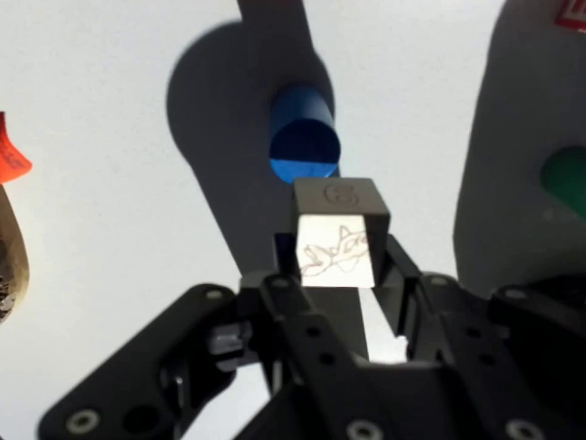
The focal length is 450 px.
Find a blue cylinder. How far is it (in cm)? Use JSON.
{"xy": [303, 136], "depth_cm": 17.9}
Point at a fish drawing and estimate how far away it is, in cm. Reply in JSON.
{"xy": [341, 255], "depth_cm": 15.1}
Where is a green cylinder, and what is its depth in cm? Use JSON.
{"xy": [582, 179], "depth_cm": 22.0}
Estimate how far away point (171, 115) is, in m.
0.238
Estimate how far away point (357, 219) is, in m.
0.145
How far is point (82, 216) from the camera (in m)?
0.270
